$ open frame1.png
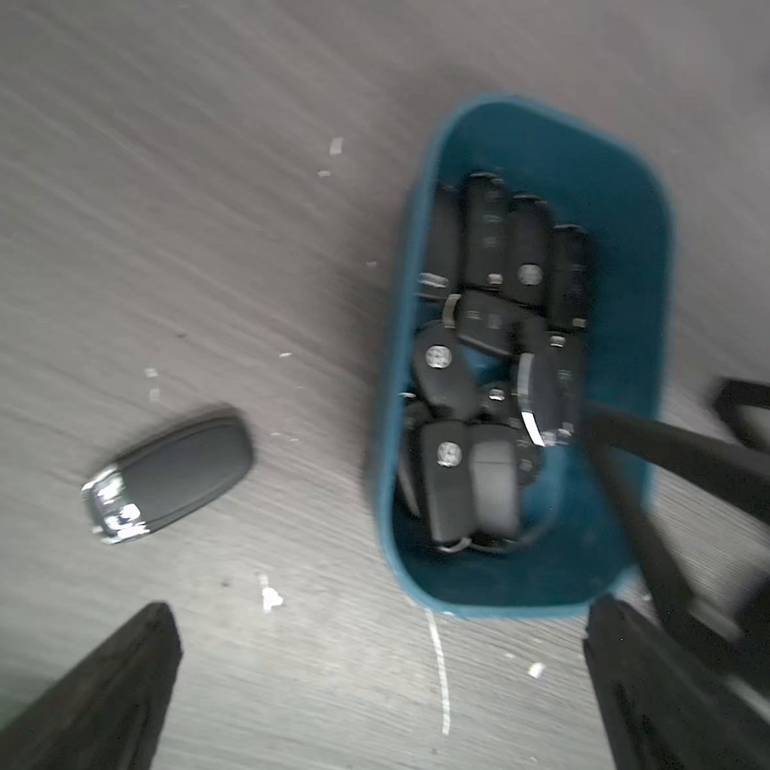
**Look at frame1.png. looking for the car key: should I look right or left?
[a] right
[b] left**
[a] right

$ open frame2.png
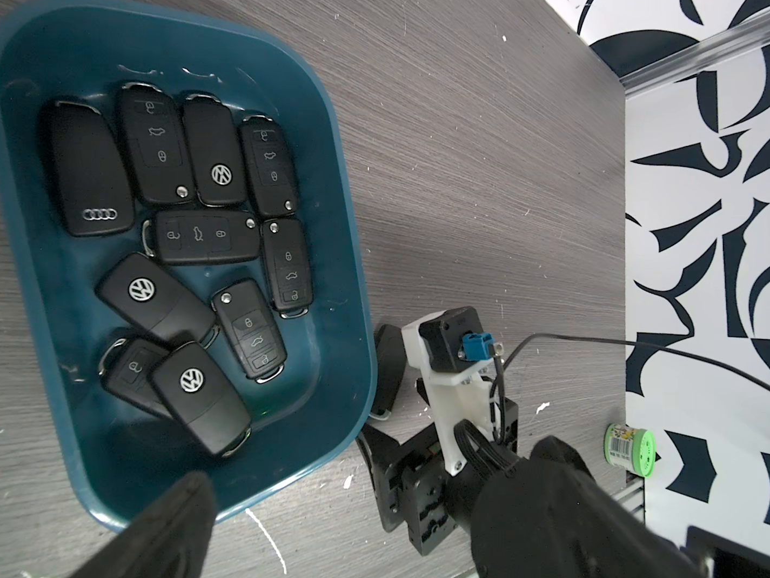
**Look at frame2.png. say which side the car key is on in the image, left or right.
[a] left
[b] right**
[a] left

